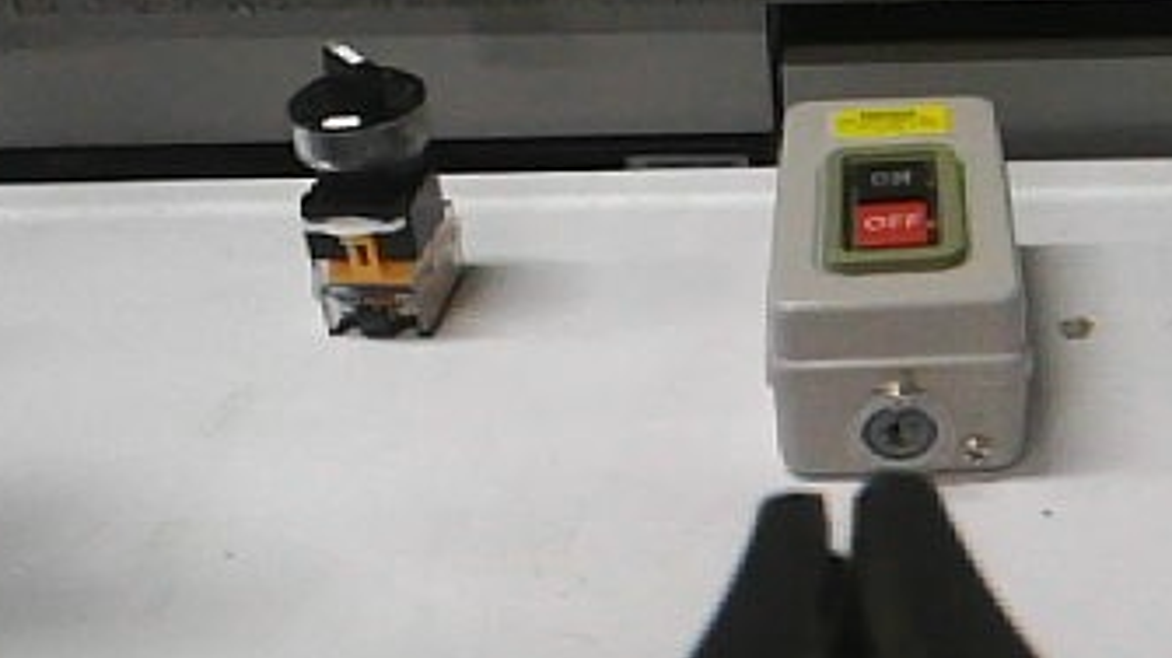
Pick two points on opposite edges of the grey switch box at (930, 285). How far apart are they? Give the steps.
Real size ~ 5.5 cm
Opposite edges: (772, 290), (1020, 283)
Size in the image = sqrt((1020 - 772)**2 + (290 - 283)**2) = 248 px
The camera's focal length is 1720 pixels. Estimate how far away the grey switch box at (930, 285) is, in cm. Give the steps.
Depth = focal length * real size / size in the image = 1720 * 5.5 / 248 = 38.1 cm
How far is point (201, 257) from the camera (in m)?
0.504
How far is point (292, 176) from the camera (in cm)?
54.5
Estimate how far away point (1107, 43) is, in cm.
52.6
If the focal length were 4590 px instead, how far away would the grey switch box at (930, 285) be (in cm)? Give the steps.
Depth = focal length * real size / size in the image = 4590 * 5.5 / 248 = 101.8 cm
